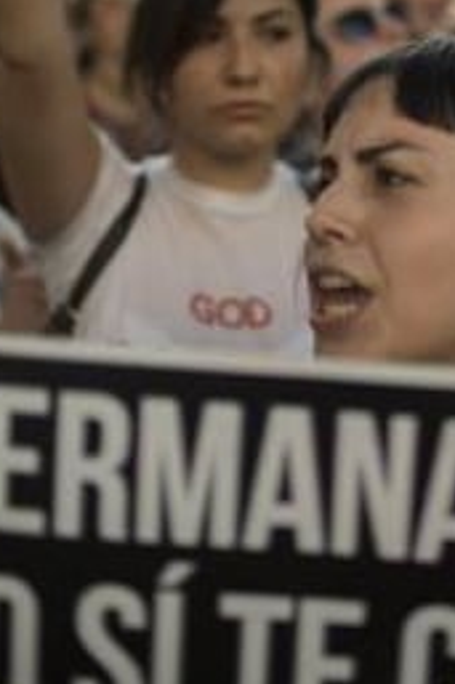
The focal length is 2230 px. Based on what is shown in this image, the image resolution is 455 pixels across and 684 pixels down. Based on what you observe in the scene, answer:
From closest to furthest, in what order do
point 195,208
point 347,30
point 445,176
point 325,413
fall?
point 325,413
point 445,176
point 195,208
point 347,30

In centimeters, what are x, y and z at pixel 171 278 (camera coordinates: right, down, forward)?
(-8, -10, 337)

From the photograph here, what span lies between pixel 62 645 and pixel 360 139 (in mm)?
784

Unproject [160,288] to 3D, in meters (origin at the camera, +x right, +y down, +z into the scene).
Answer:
(-0.10, -0.08, 3.36)

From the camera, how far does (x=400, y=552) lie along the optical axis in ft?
5.65

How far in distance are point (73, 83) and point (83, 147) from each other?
0.12 m

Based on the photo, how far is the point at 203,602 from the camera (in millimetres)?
1747

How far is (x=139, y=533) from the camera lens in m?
1.74

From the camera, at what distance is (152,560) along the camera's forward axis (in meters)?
1.74

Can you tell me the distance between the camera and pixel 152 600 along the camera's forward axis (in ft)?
5.73

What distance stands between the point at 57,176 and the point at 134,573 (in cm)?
159

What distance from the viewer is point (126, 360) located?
1.72 m

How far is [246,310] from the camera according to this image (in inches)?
134

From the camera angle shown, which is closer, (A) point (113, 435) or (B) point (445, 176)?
(A) point (113, 435)

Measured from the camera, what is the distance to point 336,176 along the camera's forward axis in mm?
2372

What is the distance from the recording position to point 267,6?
3.67 metres

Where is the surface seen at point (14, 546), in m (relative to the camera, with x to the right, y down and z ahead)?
(-0.16, 0.16, 1.75)

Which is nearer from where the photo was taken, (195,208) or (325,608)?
(325,608)

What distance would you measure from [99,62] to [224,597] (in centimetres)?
636

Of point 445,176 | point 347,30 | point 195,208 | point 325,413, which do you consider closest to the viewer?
point 325,413

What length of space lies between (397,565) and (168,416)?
0.69 feet

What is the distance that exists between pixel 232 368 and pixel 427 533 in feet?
0.64
